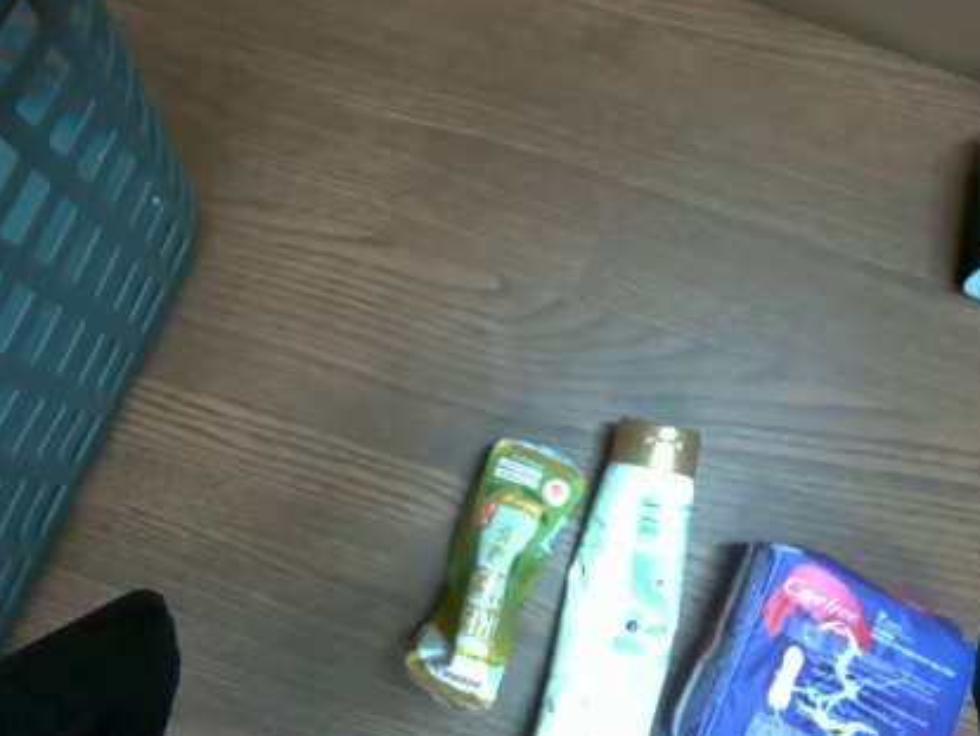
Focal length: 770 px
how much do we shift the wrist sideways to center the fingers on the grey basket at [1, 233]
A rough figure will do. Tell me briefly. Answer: About 19 cm to the left.
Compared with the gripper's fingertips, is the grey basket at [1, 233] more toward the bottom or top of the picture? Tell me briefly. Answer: The grey basket at [1, 233] is nearer the top of the picture than the gripper's fingertips.
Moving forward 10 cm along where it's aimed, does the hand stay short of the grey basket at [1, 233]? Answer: yes
